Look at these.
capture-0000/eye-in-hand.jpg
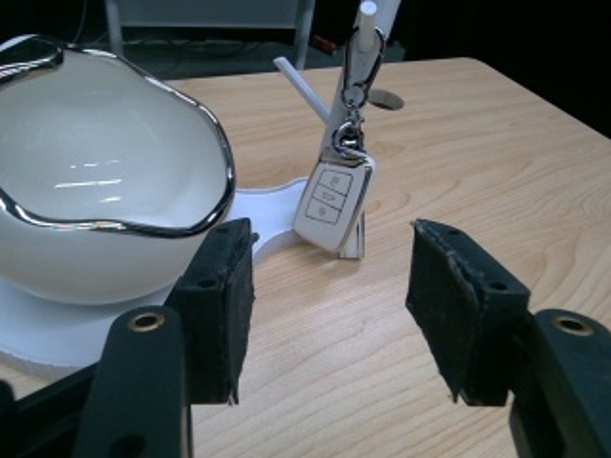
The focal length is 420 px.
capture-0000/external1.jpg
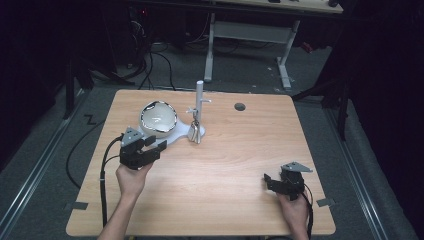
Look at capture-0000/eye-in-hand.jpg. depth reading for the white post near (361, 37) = 210 mm
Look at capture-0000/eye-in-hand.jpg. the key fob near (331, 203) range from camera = 258 mm
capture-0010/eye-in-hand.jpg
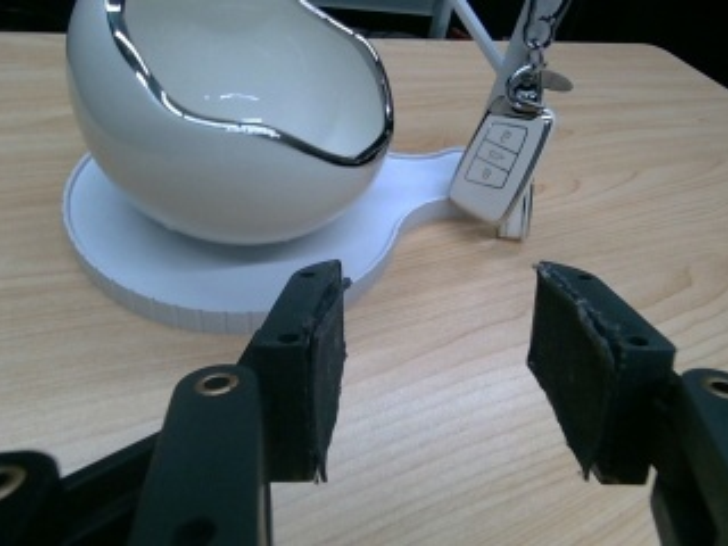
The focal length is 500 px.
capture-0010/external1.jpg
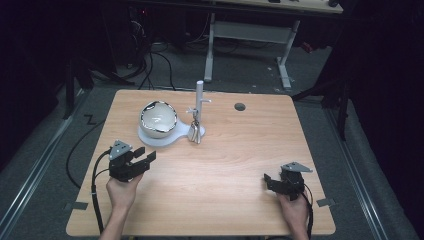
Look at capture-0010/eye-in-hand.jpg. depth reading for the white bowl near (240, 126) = 171 mm
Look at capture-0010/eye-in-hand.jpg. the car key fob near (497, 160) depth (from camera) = 259 mm
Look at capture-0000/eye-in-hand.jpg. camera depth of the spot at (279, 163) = 364 mm
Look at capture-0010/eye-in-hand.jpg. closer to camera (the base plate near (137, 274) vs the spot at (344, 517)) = the spot at (344, 517)
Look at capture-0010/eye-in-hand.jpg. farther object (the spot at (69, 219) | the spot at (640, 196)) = the spot at (640, 196)
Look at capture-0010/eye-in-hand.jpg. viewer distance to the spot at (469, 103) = 413 mm
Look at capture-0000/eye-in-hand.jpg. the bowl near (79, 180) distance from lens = 239 mm
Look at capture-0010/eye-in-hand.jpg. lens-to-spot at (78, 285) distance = 227 mm
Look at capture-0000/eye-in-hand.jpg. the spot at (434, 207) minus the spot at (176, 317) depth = 292 mm
